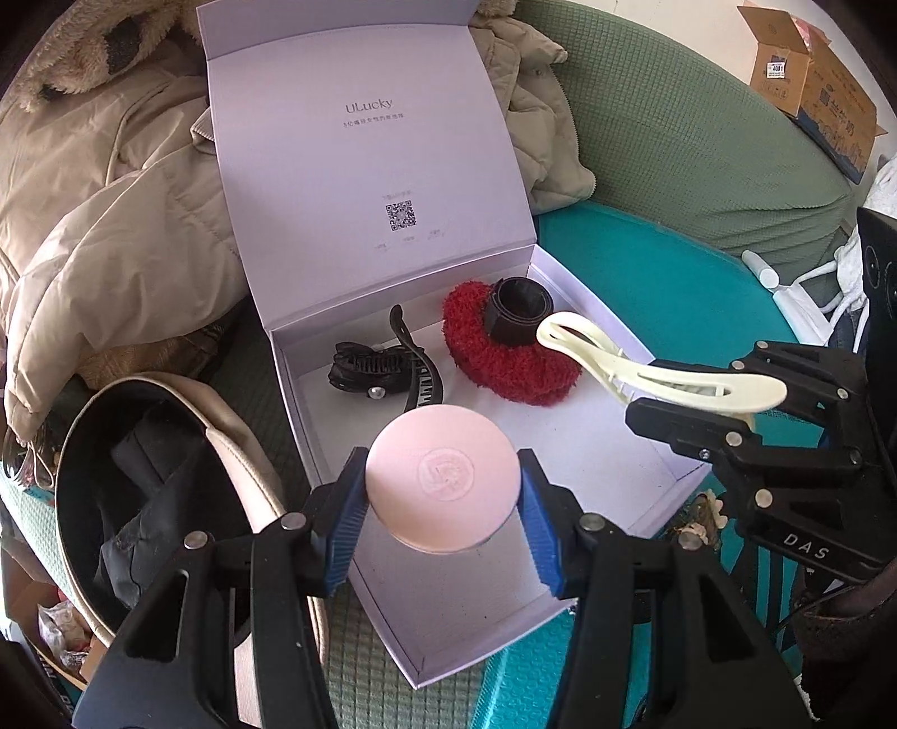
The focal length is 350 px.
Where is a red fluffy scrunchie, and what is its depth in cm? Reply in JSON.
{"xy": [533, 375], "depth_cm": 21.3}
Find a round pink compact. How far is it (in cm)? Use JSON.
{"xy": [443, 471], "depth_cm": 10.4}
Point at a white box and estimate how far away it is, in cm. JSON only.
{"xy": [309, 180], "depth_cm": 19.4}
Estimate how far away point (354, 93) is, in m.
0.19
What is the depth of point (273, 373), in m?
0.25
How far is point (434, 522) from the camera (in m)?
0.10
